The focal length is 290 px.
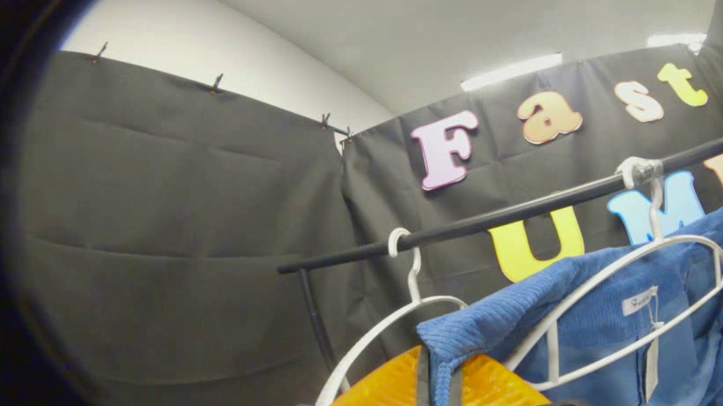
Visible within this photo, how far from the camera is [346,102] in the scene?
2.111 metres

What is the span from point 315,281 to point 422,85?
2385 mm

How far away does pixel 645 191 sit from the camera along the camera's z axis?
0.549 m

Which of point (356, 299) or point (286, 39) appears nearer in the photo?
point (356, 299)

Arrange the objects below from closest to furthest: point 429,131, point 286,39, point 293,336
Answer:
point 293,336
point 429,131
point 286,39

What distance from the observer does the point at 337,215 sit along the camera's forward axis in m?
1.215

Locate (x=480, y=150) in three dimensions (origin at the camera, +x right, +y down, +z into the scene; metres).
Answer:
(0.452, -0.233, 1.001)

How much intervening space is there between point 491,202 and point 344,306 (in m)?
0.703

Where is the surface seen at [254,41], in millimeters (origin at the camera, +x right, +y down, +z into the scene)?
(-796, -1182, 1517)

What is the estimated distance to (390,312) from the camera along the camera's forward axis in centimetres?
102.4

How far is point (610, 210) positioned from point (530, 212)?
728mm

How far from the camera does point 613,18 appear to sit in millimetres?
1105

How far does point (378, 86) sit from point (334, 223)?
6.486 ft

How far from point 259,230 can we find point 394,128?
2.601ft

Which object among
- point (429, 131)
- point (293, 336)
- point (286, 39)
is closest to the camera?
point (293, 336)

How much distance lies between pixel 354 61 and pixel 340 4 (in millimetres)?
680

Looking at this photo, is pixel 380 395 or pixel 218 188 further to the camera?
pixel 218 188

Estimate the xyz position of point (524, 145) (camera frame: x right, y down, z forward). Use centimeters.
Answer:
(59.0, -24.6, 89.3)

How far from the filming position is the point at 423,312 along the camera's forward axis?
0.954 metres

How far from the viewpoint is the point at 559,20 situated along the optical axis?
139.9 cm

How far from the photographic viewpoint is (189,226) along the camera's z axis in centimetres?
74.4

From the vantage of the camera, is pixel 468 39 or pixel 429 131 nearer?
pixel 429 131

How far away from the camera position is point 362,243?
3.879ft
